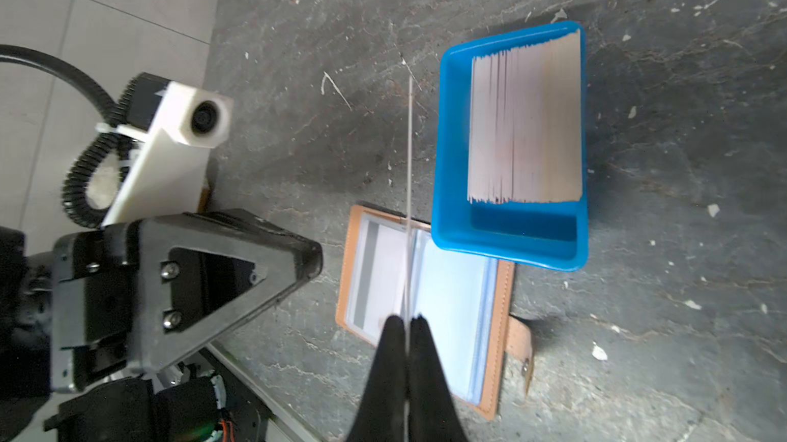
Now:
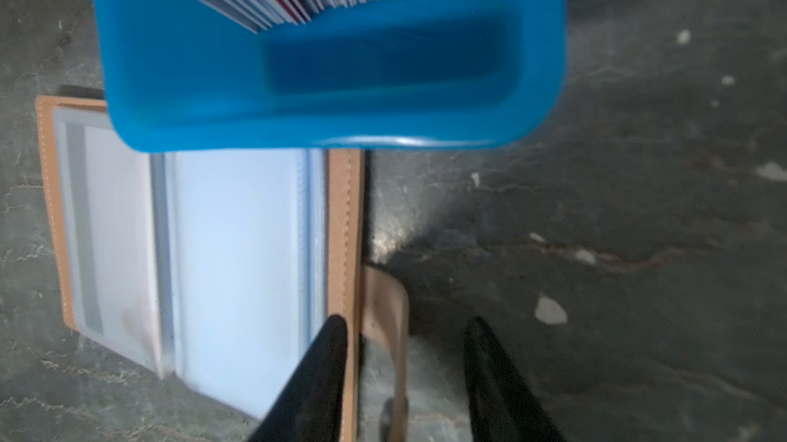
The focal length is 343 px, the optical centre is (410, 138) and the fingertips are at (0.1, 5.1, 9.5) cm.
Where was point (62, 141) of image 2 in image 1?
[364, 228]
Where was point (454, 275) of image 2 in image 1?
[554, 328]
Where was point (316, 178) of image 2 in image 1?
[492, 270]
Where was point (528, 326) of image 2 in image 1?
[589, 359]
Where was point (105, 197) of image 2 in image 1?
[382, 259]
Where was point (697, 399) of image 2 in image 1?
[668, 408]
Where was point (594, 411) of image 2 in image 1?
[620, 409]
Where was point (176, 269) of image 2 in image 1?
[413, 300]
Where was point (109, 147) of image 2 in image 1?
[390, 236]
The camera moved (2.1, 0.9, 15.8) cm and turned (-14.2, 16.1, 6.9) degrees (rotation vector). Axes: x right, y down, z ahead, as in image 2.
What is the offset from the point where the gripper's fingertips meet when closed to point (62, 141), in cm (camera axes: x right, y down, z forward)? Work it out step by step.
In image 1: (364, 228)
Lens distortion: small
With the camera's turn undone = (364, 228) rotated by (14.2, -16.1, -6.9) degrees = (270, 155)
Shift in x = 270 - 62 = 208 px
Pixels from centre = 270 - 410 = -140 px
Depth = (focal length * move right - pixels from centre * move ahead) / shift = (343 * 2.1 - (-140) * 15.8) / 208 = (720.3 - (-2212)) / 208 = 2932.3 / 208 = 14.1 cm
Right of the camera = (x - centre x) * depth / focal length = (62 - 410) * 14.1 / 343 = -14.3 cm
Down from the camera = (y - centre y) * depth / focal length = (141 - 138) * 14.1 / 343 = 0.1 cm
Offset = (right, down, depth) - fingertips = (-14.3, 0.1, 14.1) - (0.1, 5.1, 9.5) = (-14.4, -5.0, 4.6) cm
Between the fingers? no
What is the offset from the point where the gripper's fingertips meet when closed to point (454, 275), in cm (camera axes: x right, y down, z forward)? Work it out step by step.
In image 1: (554, 328)
Lens distortion: small, but non-square pixels can throw off triangulation
Depth by eye: about 9.8 cm
Right of the camera: about 1.3 cm
Down from the camera: about 3.7 cm
Offset = (right, down, depth) - fingertips = (1.3, 3.7, 9.8) - (0.1, 5.1, 9.5) = (1.2, -1.4, 0.3) cm
Between the fingers? maybe
